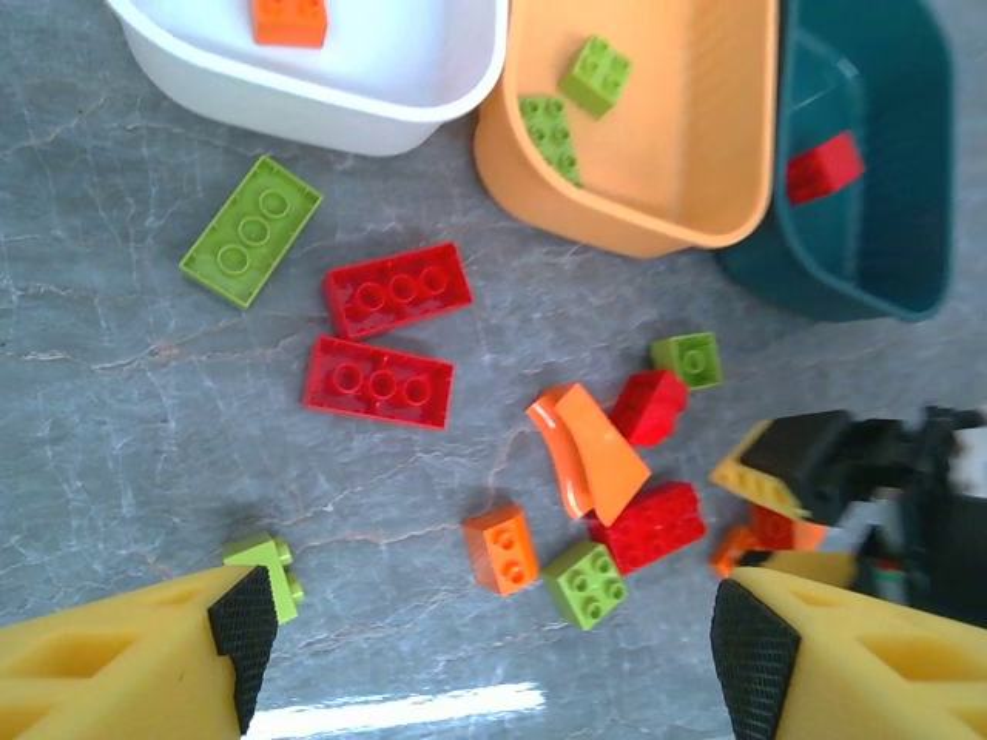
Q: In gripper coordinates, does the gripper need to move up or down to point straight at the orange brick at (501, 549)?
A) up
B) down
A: B)
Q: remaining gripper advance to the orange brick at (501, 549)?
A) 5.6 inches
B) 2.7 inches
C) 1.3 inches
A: A)
